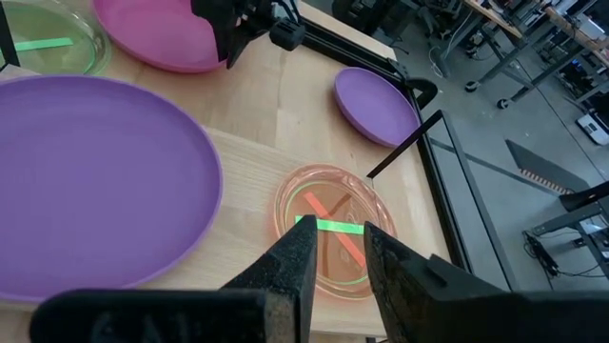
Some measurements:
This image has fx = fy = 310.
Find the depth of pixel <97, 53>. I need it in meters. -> 0.365 meters
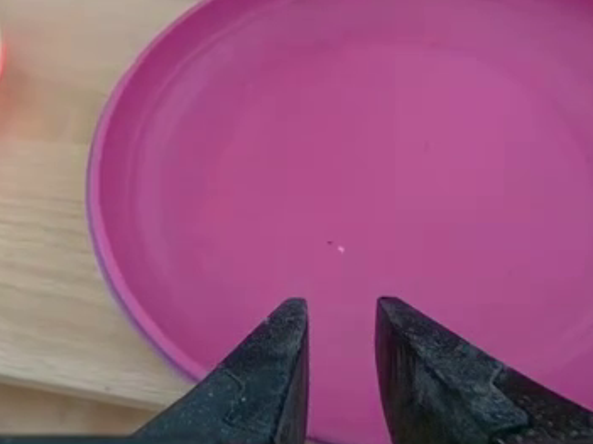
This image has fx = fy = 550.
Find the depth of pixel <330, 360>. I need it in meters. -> 0.152 meters
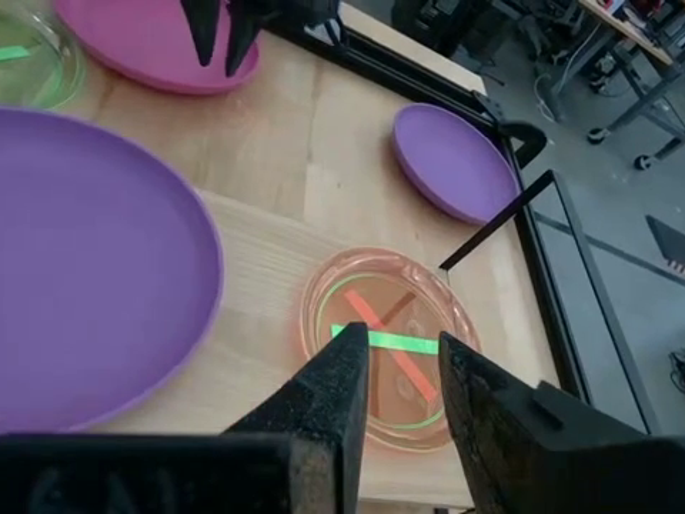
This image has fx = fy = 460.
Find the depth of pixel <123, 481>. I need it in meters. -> 0.037 meters
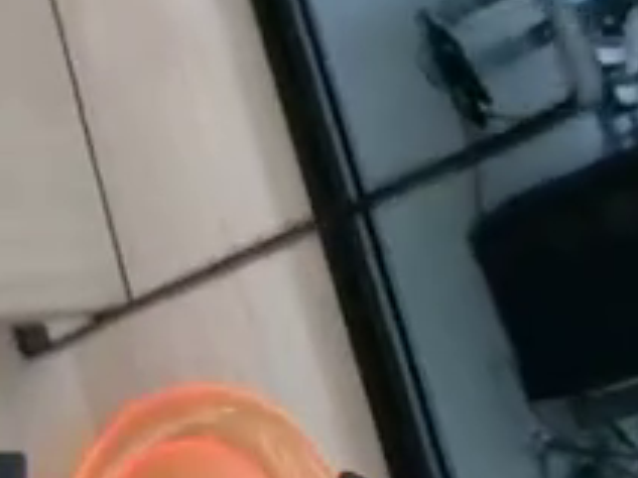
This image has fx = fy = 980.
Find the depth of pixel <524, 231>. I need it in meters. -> 2.453 meters
